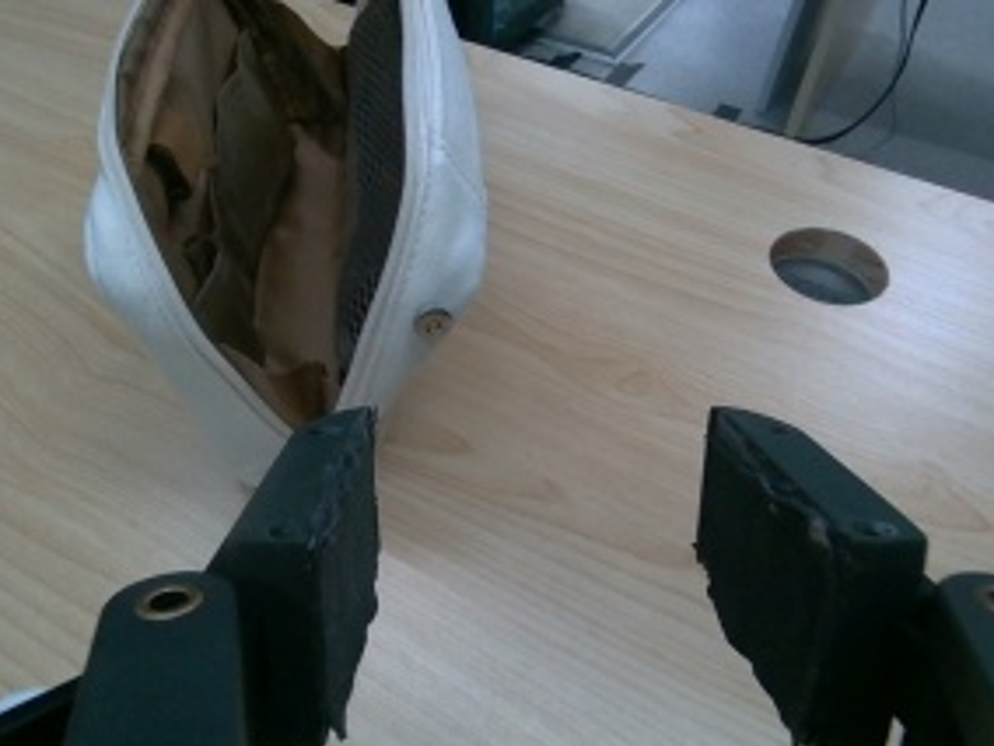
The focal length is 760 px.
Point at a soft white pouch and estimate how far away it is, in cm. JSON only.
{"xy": [285, 225], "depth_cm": 33.5}
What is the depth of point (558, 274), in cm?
32.2
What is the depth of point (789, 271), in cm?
34.1
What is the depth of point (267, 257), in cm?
32.3
